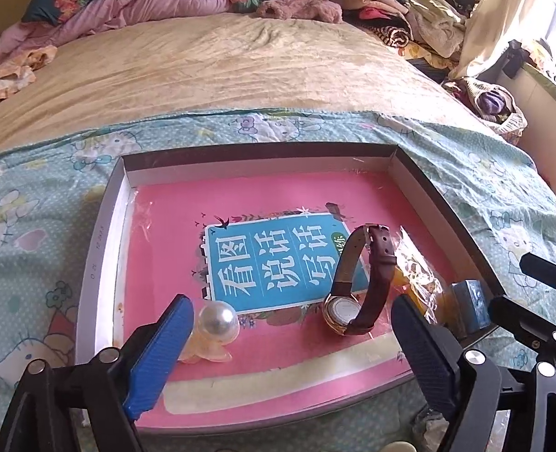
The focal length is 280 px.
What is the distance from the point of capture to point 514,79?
1.16m

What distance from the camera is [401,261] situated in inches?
8.01

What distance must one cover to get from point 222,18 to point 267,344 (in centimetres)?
128.0

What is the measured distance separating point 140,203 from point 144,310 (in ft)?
0.36

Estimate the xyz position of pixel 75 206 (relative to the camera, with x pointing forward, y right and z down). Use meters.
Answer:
(0.228, -0.200, -0.019)

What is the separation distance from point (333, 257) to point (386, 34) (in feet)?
5.03

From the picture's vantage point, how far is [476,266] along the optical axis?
20.5 centimetres

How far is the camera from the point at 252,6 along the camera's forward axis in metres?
1.08

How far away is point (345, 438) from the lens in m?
0.14

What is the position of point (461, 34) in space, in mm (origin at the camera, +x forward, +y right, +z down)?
(1129, 1073, -1143)

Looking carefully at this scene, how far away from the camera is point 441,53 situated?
1.23m

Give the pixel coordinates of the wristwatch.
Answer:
(360,286)

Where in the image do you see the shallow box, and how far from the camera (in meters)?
(107, 227), 0.194 meters

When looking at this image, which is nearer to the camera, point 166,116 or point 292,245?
point 292,245

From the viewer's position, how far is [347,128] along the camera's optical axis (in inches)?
14.95

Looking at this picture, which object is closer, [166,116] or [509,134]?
[166,116]

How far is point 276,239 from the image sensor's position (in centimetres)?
23.1

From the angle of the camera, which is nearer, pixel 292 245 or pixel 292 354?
pixel 292 354

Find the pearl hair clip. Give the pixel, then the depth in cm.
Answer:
(213, 333), 14.7 cm

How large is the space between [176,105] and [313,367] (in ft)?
1.28
